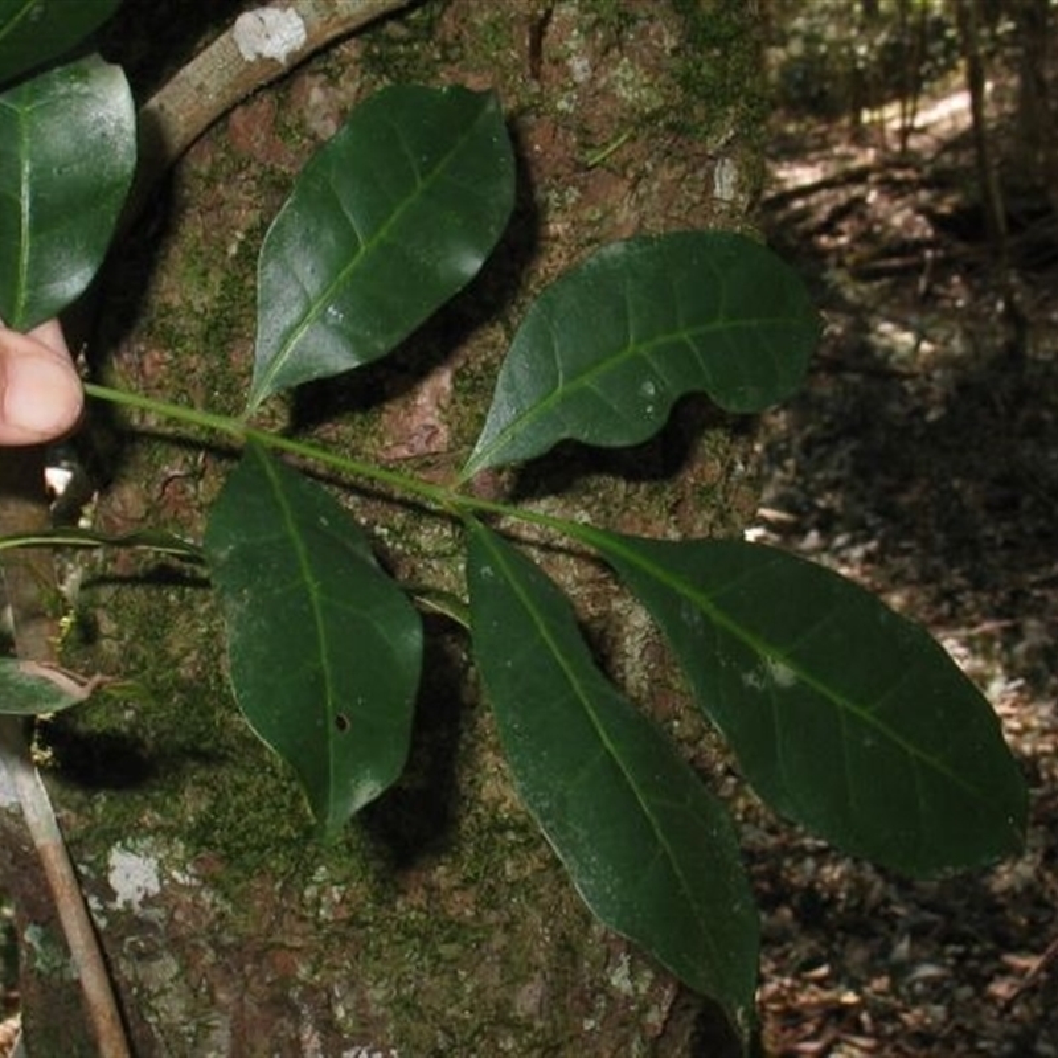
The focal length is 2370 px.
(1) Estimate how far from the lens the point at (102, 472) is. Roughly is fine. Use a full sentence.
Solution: The depth at the point at (102, 472) is 58 centimeters.
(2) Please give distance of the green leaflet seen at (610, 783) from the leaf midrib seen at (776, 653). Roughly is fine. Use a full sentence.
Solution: Measured in 3D, the distance from the green leaflet seen at (610, 783) to the leaf midrib seen at (776, 653) is 4 centimeters.
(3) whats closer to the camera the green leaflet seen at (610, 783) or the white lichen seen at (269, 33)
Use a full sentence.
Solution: Of the two, the green leaflet seen at (610, 783) and the white lichen seen at (269, 33), the one nearest the camera is the green leaflet.
